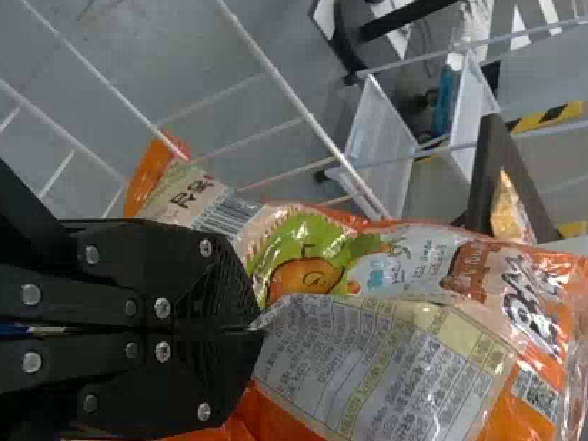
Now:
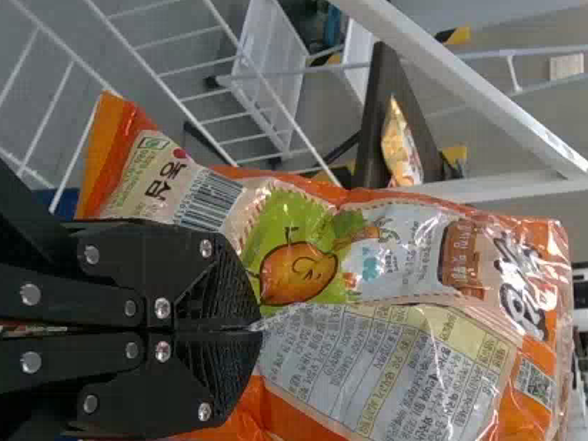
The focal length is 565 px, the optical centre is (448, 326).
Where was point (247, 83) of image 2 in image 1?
[356, 173]
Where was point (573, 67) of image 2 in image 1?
out of view
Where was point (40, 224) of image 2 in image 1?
on the gripper
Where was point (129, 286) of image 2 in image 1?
on the gripper
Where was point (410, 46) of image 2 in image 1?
out of view
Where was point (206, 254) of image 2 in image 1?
on the gripper
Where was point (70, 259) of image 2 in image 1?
on the gripper
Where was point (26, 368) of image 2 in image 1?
on the gripper
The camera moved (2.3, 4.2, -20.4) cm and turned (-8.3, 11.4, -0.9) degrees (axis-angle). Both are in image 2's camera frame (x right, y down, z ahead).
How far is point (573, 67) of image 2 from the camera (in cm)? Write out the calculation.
Match in image 1: out of view, so can't triangulate
Depth ≈ 196.9 cm
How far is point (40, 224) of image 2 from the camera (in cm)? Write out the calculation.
Match in image 1: it moves with the camera, so can't triangulate
Depth ≈ 10.1 cm
